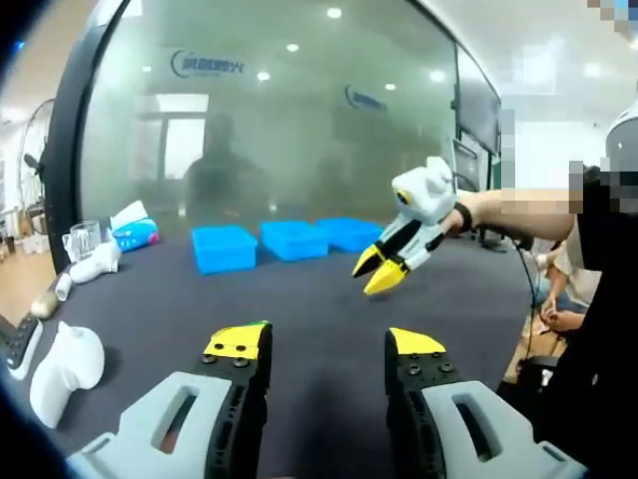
Point (170, 267) and point (230, 237): which of them is farther from the lens? Reply in plain English.
Point (230, 237) is the farther one.
Distance of point (259, 185) from the lens? Reply in plain English.
Point (259, 185) sits about 26.9 inches away.
How far is point (218, 131) from me, looking through this camera? Reply in plain English.
About 22.4 inches from the camera.
Could you check if point (392, 73) is closer to the camera than 60 inches?
yep
Figure out whether point (408, 319) or point (345, 133) is nearer the camera. Reply in plain English.
The nearer one is point (408, 319).
Calculate the distance from point (392, 73) to point (170, 267). Reply in plain English.
I get 44.6 inches.
